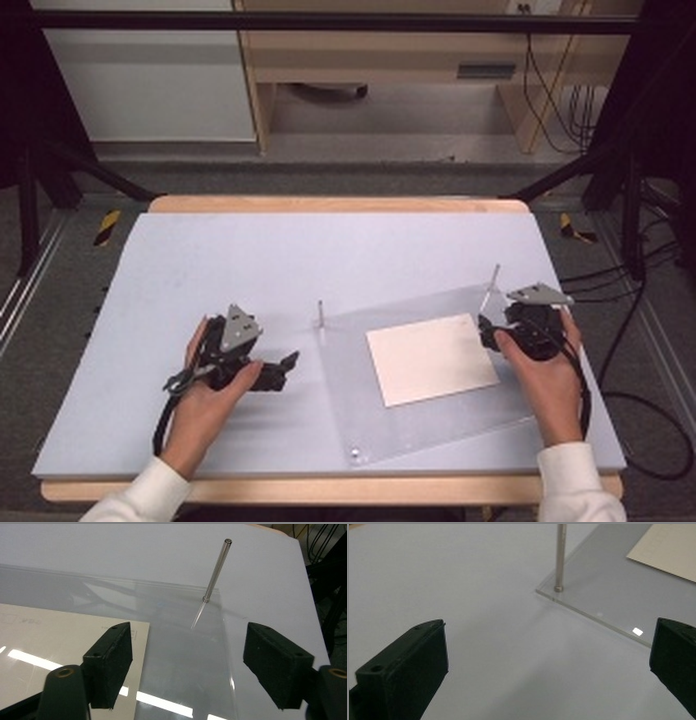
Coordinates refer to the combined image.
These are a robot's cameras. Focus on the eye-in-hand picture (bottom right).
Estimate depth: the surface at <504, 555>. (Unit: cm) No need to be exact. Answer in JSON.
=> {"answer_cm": 24}
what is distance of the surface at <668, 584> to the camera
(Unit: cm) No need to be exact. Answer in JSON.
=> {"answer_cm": 19}
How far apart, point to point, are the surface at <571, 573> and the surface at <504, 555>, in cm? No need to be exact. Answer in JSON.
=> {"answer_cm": 8}
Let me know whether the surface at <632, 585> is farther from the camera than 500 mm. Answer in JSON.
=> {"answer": false}
